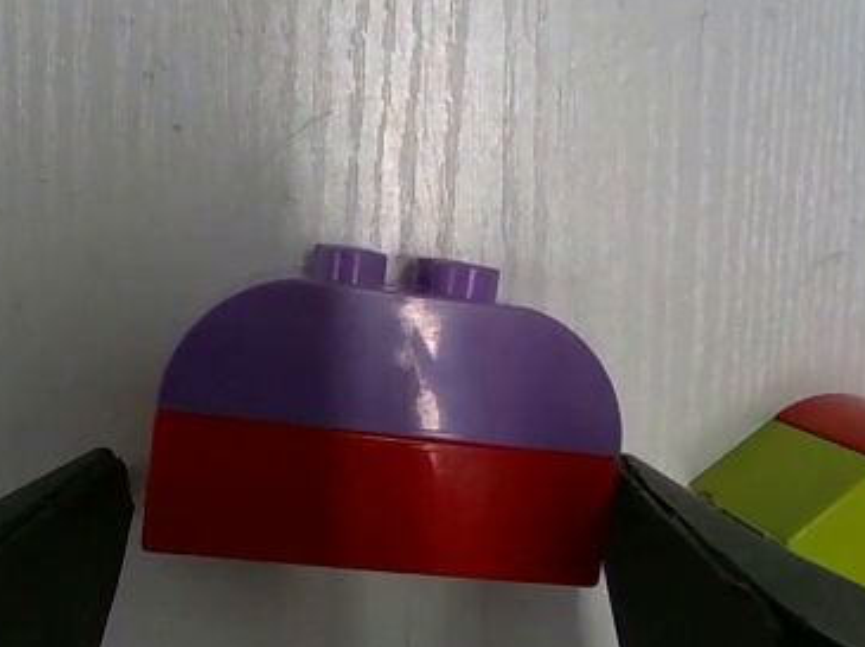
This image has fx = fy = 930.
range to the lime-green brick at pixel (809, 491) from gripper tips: 0.07 m
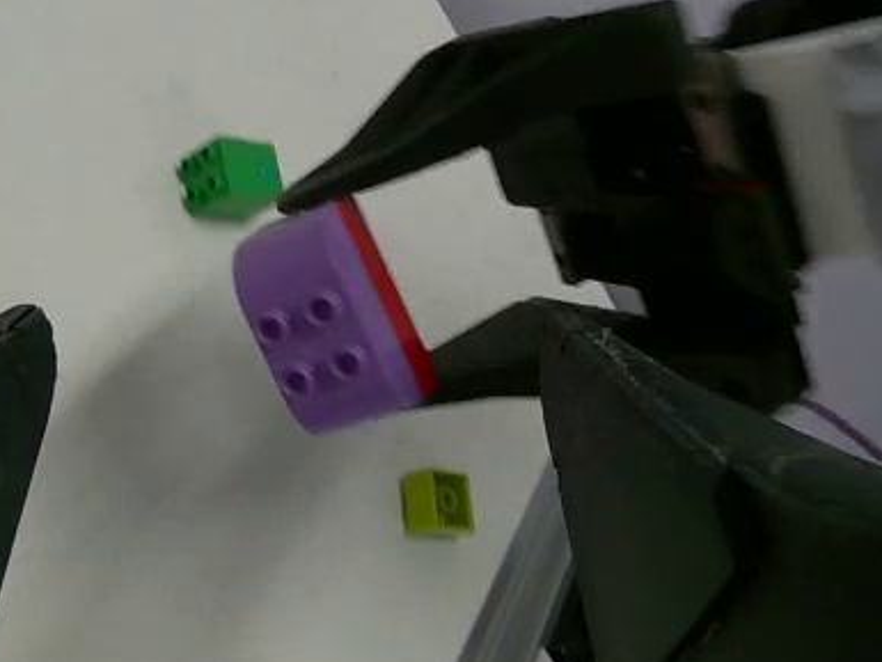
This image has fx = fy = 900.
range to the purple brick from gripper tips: 0.10 m
